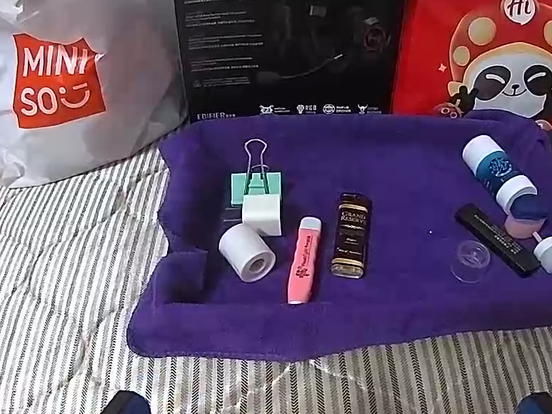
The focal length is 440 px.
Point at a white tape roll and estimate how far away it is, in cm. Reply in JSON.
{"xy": [246, 251], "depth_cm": 29.3}
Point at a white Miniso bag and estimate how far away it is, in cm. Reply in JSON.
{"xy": [47, 60], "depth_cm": 26.7}
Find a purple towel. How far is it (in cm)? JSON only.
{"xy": [398, 303], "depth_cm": 26.5}
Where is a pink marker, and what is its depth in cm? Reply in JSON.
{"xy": [303, 260], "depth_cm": 30.7}
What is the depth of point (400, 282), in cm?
31.5
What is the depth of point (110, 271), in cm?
31.4
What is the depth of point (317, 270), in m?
0.318
